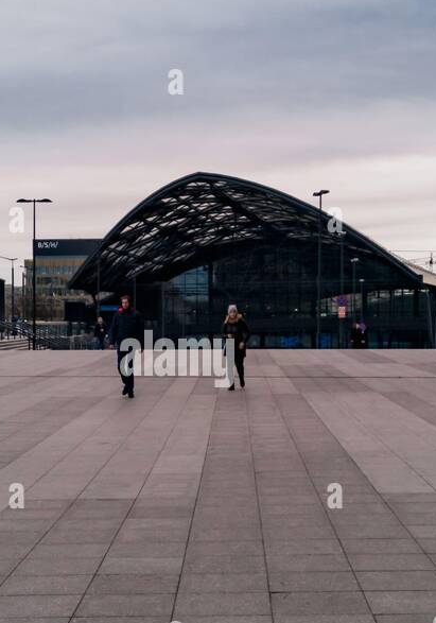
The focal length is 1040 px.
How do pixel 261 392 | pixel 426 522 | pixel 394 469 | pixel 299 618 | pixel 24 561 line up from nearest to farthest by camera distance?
pixel 299 618
pixel 24 561
pixel 426 522
pixel 394 469
pixel 261 392

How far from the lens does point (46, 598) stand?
6.83 metres

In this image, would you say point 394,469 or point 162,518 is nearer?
point 162,518

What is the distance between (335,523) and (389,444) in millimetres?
5684

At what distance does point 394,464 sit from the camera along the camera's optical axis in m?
12.9

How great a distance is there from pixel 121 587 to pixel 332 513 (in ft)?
10.4

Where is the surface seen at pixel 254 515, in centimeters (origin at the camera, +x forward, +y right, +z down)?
(960, 34, 190)

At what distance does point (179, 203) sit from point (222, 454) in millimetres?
63667

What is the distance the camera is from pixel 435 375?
29661mm

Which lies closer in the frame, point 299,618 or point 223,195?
point 299,618

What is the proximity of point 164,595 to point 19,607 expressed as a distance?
0.97 meters

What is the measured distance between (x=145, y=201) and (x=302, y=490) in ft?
212

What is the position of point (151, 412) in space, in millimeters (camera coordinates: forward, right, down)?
(19063, -1232, 1861)

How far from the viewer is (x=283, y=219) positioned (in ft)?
266

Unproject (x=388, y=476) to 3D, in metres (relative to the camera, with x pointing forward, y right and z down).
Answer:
(12.01, 1.98, 1.91)

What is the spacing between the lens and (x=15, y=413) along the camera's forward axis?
19.3m

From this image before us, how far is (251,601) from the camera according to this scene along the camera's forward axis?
6.71 metres

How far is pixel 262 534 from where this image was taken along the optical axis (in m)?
8.78

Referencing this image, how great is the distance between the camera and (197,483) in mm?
11426

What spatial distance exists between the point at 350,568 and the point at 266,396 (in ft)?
47.8

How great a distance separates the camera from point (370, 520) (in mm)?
9448

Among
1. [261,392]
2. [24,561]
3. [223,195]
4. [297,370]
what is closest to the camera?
[24,561]

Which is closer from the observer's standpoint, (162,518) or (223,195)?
(162,518)
